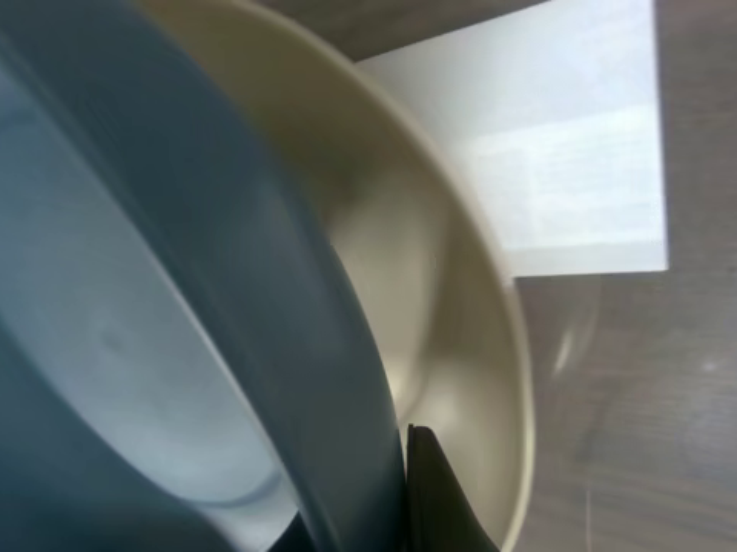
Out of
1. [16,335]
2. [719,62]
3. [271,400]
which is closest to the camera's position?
[271,400]

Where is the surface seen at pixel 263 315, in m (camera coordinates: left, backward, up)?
(0.013, -0.061, -0.005)

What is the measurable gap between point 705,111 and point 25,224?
163mm

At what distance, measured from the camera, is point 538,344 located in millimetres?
158

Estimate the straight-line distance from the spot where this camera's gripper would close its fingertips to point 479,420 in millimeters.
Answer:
91

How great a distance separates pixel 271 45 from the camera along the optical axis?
0.17 metres

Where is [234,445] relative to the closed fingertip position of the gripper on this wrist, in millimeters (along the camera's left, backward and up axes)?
(33, -23, -6)

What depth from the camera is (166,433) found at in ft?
0.41

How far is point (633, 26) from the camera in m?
0.12

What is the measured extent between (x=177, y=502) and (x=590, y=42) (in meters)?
0.17

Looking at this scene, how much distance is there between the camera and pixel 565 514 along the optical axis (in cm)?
17.3

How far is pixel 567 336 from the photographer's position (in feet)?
0.50

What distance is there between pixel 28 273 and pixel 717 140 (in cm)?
17.1

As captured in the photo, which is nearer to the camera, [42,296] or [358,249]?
[42,296]

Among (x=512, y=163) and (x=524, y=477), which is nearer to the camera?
(x=512, y=163)

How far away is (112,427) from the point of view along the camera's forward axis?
0.442 ft

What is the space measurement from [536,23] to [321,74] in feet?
0.22

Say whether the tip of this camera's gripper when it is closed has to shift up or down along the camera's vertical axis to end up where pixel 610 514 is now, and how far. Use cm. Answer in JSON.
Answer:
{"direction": "down", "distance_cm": 4.5}

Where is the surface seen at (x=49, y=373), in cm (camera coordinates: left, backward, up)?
(8.7, -13.6, -2.7)

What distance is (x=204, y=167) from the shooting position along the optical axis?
6.2cm

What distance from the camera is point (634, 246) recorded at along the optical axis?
0.14 metres

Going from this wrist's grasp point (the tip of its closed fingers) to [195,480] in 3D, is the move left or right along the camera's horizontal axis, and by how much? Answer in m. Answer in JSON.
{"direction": "left", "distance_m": 0.046}

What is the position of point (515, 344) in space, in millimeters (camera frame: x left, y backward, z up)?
(-48, -161, -22)

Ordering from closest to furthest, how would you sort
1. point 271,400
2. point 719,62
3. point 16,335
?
1. point 271,400
2. point 719,62
3. point 16,335

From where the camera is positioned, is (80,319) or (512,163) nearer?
(80,319)

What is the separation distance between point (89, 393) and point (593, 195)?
14.7 centimetres

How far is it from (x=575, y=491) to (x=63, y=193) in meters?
0.17
